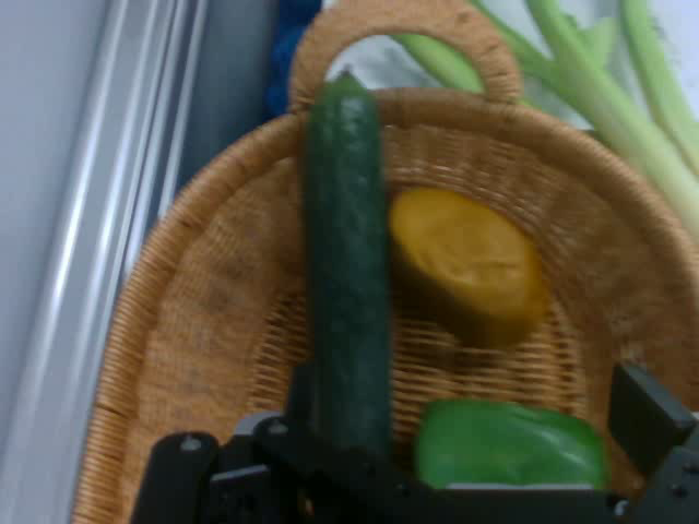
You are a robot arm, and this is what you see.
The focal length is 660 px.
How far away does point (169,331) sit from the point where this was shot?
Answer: 33.6 cm.
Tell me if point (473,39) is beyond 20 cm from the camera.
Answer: Yep.
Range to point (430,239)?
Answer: 30.7 cm.
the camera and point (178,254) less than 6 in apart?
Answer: Nope.
